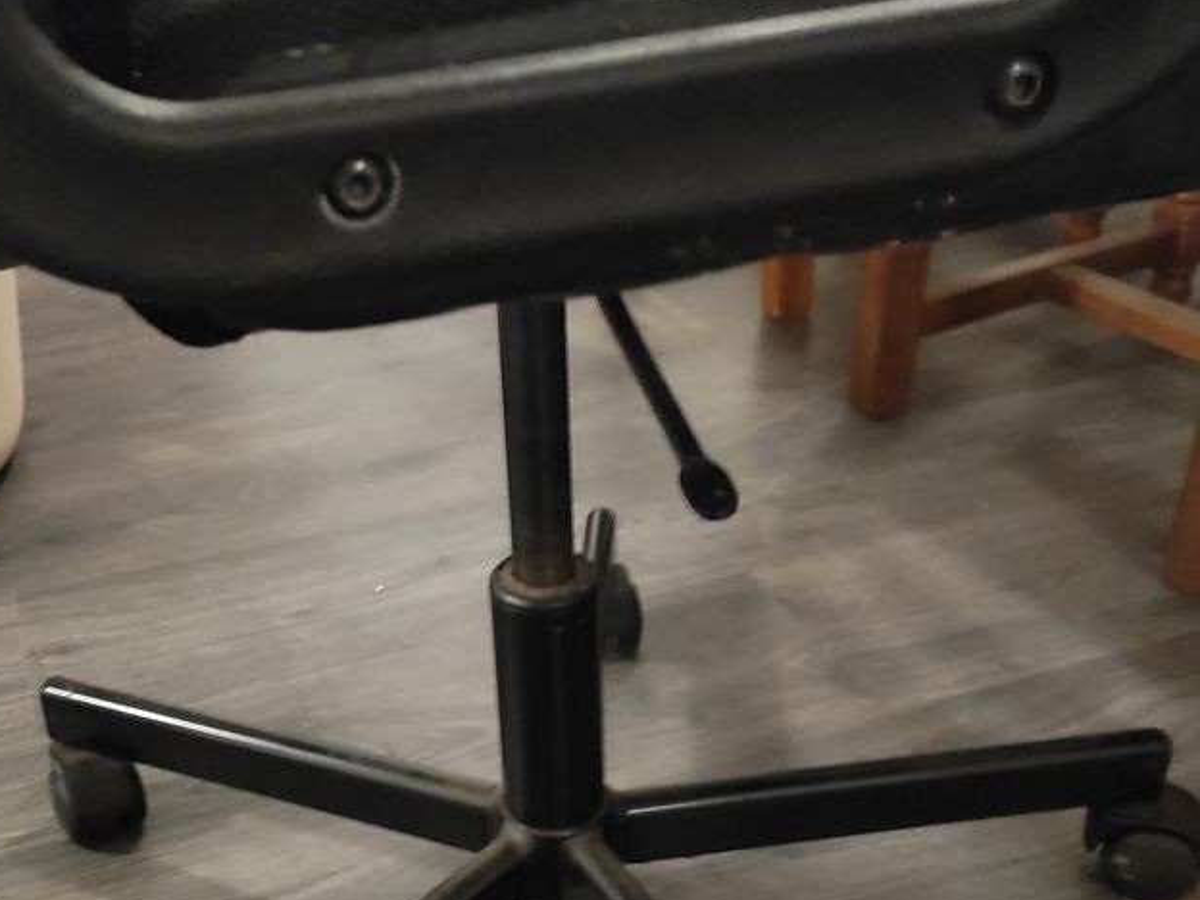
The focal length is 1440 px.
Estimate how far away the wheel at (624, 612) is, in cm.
99.1
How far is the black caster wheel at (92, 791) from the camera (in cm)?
85.8
